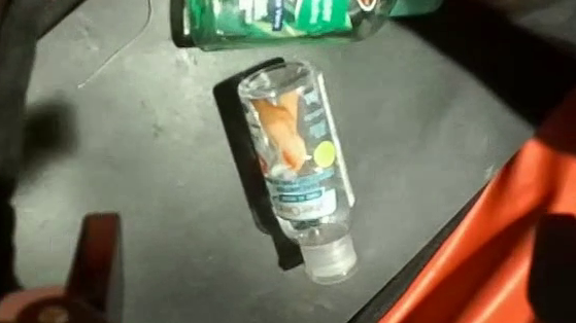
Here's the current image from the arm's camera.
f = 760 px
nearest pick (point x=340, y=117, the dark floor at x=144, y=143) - the dark floor at x=144, y=143
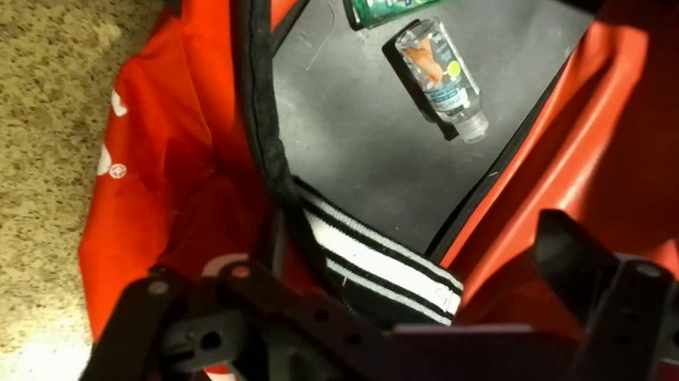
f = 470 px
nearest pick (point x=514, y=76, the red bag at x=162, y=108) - the red bag at x=162, y=108
